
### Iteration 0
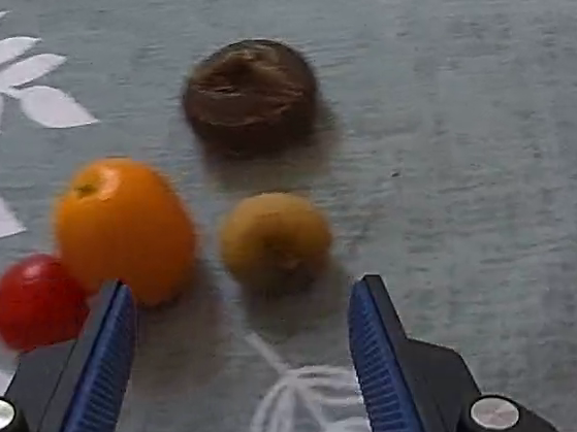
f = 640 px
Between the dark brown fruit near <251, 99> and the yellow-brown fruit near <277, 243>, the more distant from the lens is the dark brown fruit.

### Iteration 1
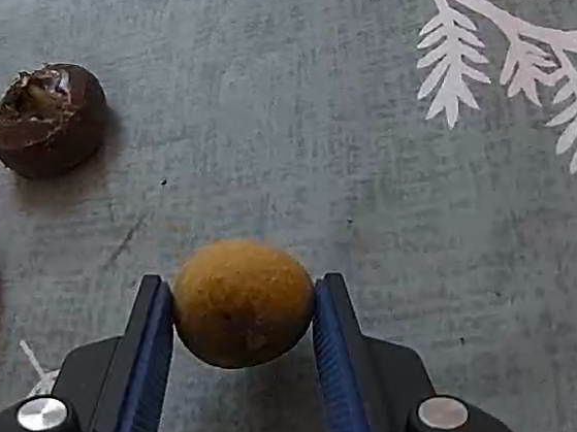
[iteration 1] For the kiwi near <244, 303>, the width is 0.026 m.
